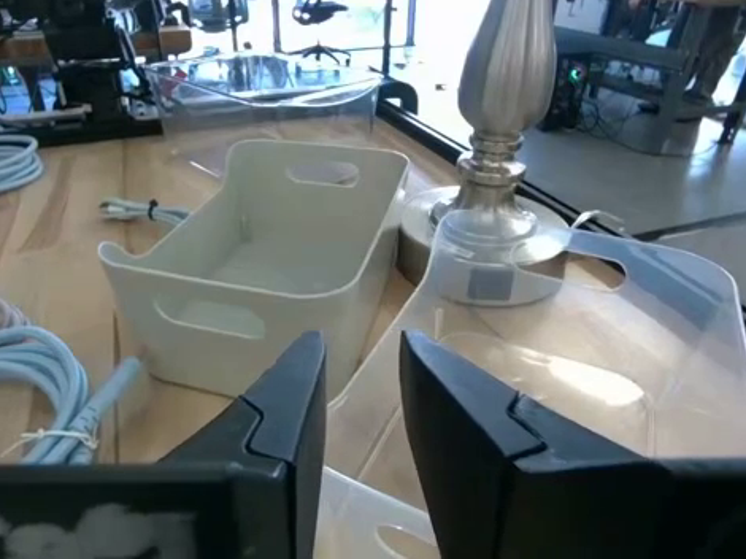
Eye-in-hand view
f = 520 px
1. how far ahead of the gripper tips is the white bin at pixel (269, 270) along its axis
Give it in centimetres.
27.0 centimetres
2. Does the end effector need a leftward or rightward shift to align with the white bin at pixel (269, 270)?
left
